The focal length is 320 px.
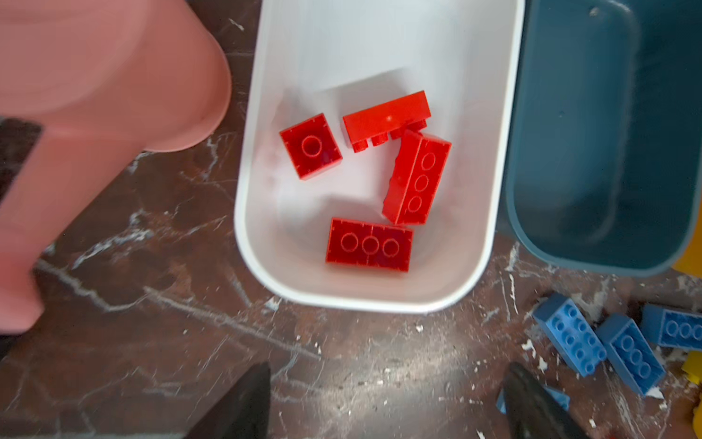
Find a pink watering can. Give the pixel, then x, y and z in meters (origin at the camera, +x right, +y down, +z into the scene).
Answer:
[58,65], at (-0.110, -0.055, 0.132)

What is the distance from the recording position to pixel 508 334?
0.927ft

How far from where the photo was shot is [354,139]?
0.224 metres

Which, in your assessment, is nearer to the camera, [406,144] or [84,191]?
[84,191]

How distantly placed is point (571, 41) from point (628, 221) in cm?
16.1

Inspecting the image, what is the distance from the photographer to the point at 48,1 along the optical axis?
0.130m

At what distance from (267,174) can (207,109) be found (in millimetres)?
56

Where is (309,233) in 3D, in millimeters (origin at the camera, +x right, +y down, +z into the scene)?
(-31, 10, 256)

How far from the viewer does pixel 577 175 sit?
0.272 meters

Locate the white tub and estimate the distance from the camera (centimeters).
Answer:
(377, 7), 24.7 centimeters

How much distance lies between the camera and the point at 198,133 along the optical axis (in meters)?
0.236

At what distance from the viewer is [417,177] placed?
0.229m

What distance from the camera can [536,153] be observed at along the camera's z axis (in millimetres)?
267

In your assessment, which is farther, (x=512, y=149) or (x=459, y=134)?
(x=459, y=134)

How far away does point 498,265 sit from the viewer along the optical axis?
27.6 cm

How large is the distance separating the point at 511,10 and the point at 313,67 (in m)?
0.148

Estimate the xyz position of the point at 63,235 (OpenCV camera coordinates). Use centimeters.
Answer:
(-20.0, 0.9, 24.9)

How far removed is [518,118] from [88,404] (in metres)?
0.358

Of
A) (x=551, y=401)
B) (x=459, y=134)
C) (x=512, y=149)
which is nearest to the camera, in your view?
(x=551, y=401)
